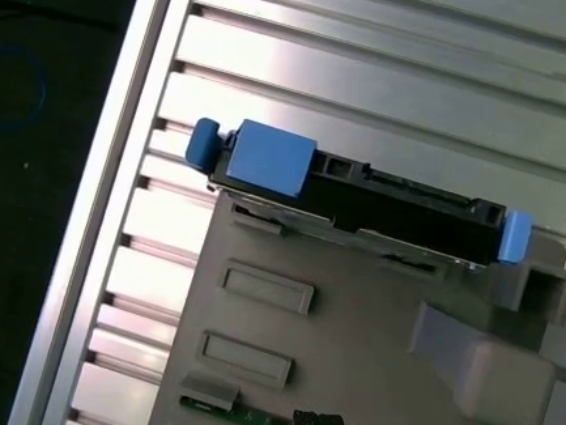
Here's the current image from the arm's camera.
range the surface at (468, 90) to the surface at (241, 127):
207 millimeters
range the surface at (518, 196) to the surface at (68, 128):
1090 millimeters
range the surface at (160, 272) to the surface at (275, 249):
77 millimeters
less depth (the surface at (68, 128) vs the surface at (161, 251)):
The surface at (161, 251)
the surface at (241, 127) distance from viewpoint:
174 millimeters
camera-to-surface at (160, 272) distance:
333 millimeters
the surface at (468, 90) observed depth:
327 millimeters
